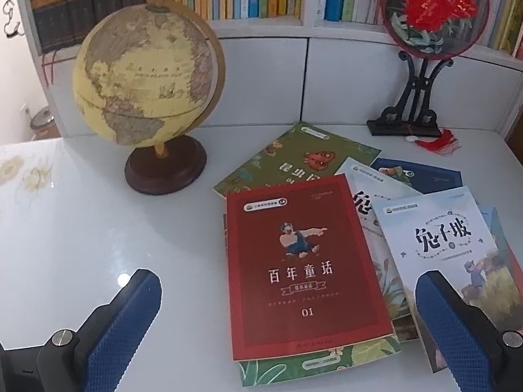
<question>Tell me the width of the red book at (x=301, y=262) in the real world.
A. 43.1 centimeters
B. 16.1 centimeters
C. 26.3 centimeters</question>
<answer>B</answer>
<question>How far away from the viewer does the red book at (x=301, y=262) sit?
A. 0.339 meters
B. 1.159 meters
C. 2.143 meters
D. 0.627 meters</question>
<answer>A</answer>
